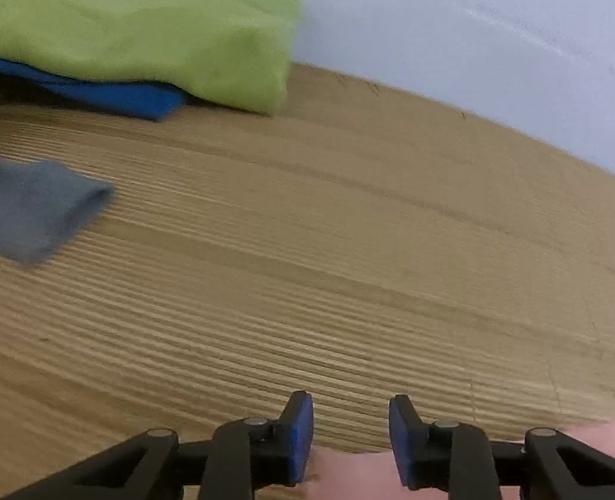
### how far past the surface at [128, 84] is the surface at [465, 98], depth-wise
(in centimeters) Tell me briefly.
21.7 cm more distance.

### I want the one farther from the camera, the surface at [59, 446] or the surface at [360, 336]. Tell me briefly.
Looks like the surface at [360, 336].

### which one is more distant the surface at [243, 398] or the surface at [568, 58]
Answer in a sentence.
The surface at [568, 58] is further away.

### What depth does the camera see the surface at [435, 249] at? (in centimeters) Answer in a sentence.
The camera is 34.7 cm from the surface at [435, 249].

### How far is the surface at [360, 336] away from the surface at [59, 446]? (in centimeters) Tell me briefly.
Roughly 18.1 cm in a straight line.

